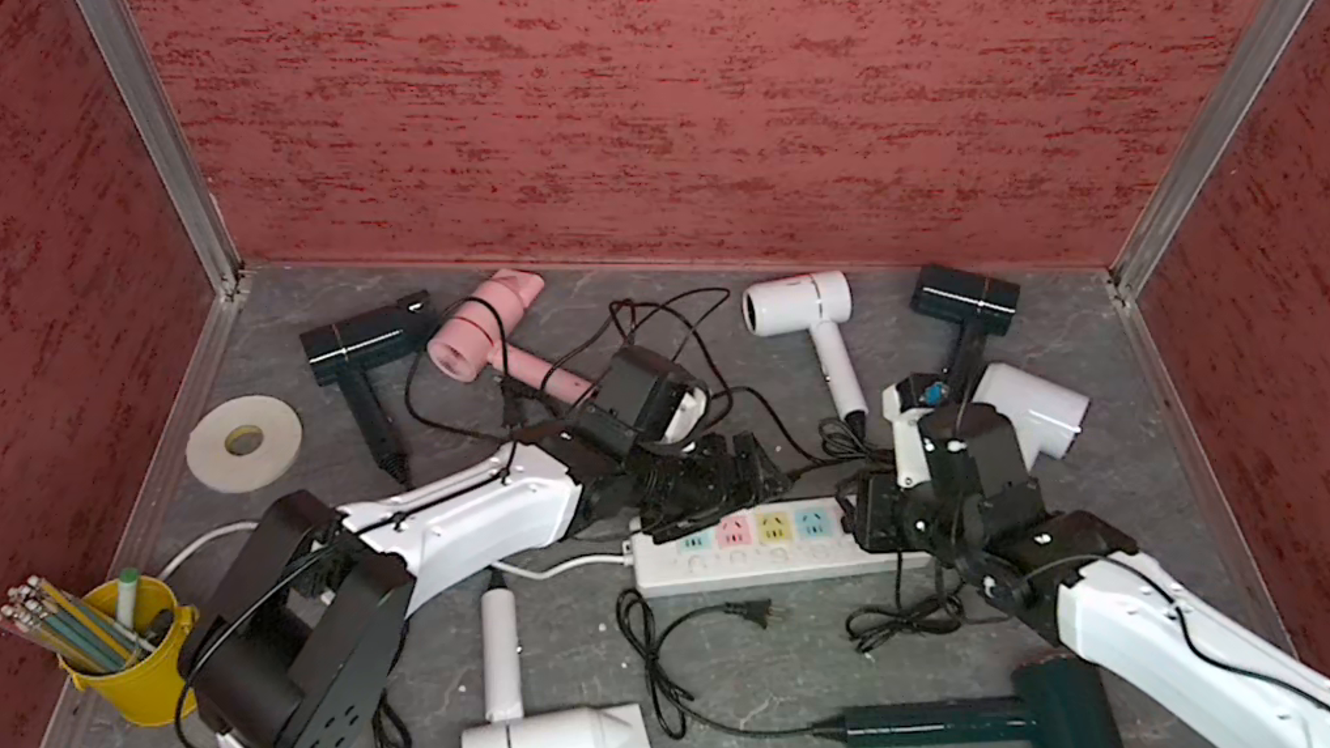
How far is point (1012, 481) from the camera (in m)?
0.660
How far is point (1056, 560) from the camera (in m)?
0.600
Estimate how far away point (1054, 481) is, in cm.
103.5
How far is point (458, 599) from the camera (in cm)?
94.3
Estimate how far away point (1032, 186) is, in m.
1.164
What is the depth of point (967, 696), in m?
0.883
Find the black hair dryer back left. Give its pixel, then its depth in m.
(347, 351), 1.074 m
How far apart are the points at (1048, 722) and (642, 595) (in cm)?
37.8
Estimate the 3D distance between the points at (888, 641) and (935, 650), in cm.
5.1
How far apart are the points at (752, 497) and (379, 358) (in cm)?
51.3
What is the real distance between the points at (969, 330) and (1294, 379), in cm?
32.5
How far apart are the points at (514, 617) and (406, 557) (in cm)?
41.8
